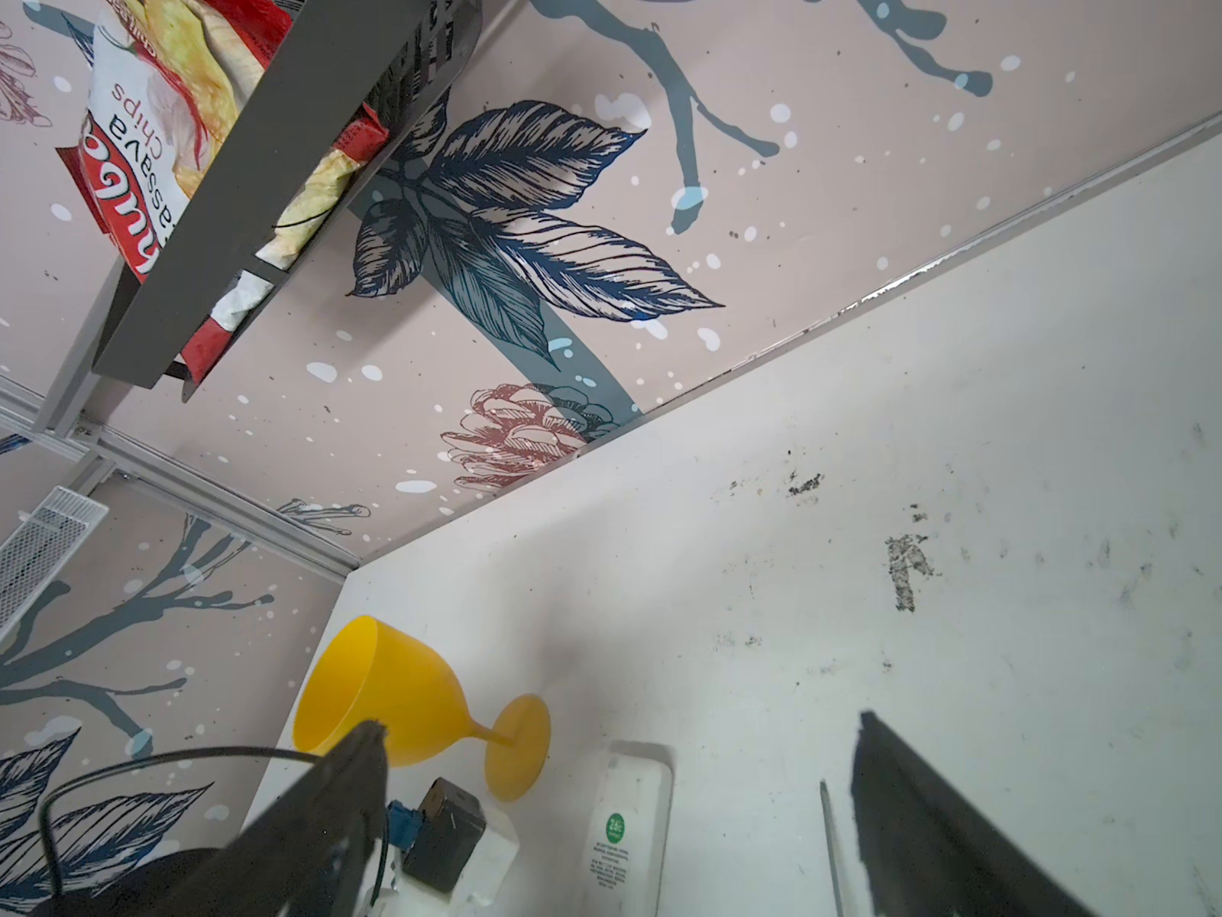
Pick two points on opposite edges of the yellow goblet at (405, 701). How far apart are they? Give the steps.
Actual size ≈ 18.4 cm
Edges: (310, 677), (549, 737)
Apparent size = √((549 − 310)² + (737 − 677)²) = 246 px
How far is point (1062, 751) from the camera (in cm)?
22.9
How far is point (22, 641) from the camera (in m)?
0.602
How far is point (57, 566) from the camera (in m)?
0.591
